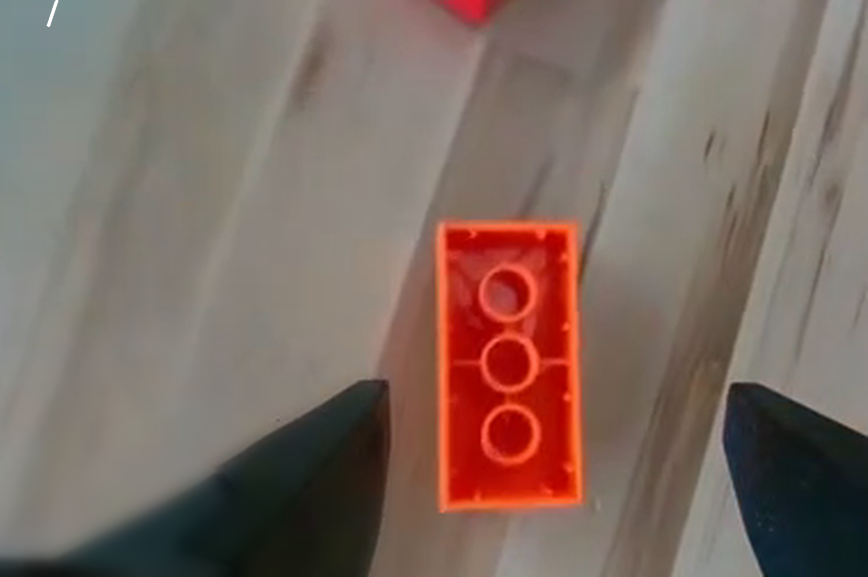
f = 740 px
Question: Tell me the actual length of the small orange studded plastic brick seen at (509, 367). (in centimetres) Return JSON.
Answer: {"answer_cm": 6.5}

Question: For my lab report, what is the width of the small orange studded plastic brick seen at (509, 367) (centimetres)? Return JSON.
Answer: {"answer_cm": 3.2}

